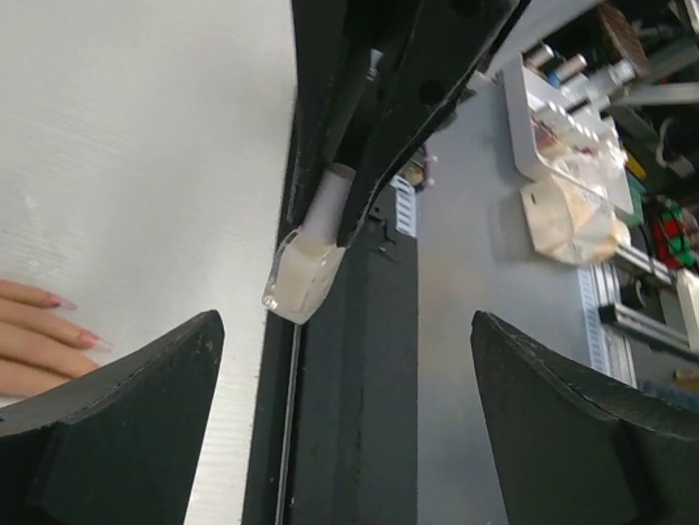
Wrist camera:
Question: Which of these two is further from the camera: the point at (597, 427), the point at (206, 272)?
(a) the point at (597, 427) (b) the point at (206, 272)
Answer: (b) the point at (206, 272)

Question: Looking at this photo, what's the depth of the point at (297, 282)?
(a) 0.112 meters (b) 0.203 meters
Answer: (b) 0.203 meters

Question: Please give distance of the point at (206, 272) from the point at (237, 50).
(a) 0.235 meters (b) 0.945 meters (c) 0.472 meters
Answer: (a) 0.235 meters

Question: Need depth of the point at (237, 50) from the camera.
(a) 1.578 meters (b) 0.890 meters (c) 0.502 meters (d) 0.283 meters
Answer: (c) 0.502 meters

